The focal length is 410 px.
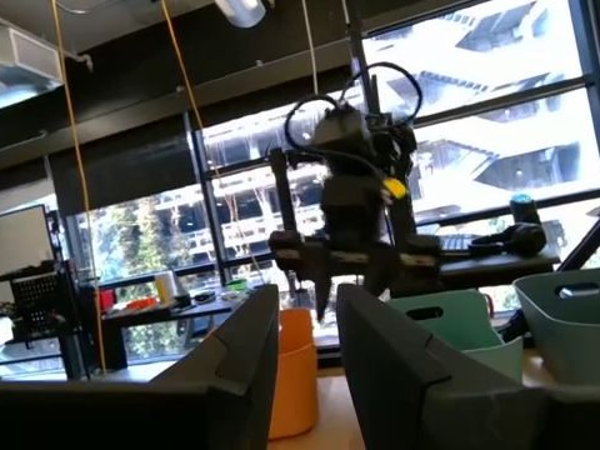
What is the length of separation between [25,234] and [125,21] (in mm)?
1882

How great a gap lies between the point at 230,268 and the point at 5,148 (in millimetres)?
2387

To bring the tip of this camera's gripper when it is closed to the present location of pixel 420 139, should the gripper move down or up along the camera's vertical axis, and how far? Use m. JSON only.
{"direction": "up", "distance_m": 0.671}

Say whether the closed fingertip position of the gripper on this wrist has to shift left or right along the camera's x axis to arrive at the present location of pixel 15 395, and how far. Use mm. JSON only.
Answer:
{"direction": "left", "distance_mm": 26}

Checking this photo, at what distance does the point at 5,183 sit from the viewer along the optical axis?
356.2 cm

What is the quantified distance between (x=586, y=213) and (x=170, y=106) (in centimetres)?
321.3

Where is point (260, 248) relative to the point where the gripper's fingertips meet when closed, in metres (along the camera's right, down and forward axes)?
(-0.334, 0.170, 3.216)

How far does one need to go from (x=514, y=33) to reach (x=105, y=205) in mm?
3505

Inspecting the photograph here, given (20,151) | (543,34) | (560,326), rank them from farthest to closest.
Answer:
(20,151)
(543,34)
(560,326)

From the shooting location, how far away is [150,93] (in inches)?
129.49

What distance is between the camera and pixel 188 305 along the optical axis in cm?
234.0

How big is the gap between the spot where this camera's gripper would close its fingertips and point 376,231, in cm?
34.1

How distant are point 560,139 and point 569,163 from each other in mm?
179

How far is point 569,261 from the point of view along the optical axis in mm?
720

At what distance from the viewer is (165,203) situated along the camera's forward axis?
3.381m

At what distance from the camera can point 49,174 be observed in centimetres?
350.5

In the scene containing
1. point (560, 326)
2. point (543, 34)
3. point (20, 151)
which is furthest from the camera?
point (20, 151)

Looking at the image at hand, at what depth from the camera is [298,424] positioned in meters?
0.555

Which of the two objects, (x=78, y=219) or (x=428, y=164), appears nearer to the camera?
(x=428, y=164)

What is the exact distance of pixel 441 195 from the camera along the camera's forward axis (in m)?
3.145

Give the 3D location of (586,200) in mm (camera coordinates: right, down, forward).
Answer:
(2007, -171, 2988)

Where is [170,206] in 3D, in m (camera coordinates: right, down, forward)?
(-1.109, -0.155, 3.379)

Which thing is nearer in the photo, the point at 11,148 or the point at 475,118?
the point at 475,118

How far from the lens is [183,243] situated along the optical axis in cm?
338.4

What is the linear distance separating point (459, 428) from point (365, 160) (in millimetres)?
423

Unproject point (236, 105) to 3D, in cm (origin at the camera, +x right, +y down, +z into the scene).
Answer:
(-51.6, -96.4, 324.4)
